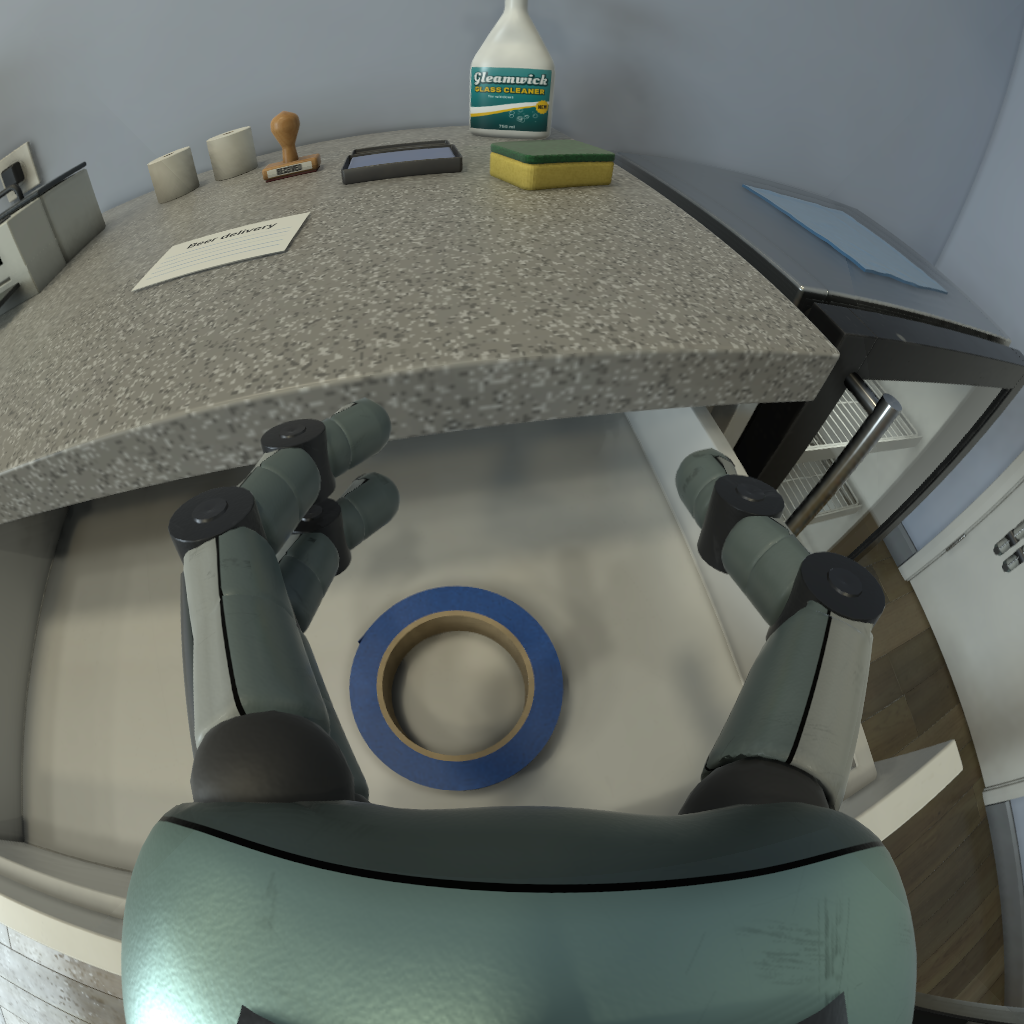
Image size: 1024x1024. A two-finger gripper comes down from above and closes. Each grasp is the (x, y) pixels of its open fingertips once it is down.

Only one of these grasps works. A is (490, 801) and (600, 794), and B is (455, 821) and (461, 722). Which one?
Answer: B

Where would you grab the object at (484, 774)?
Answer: [[498, 679], [570, 656]]

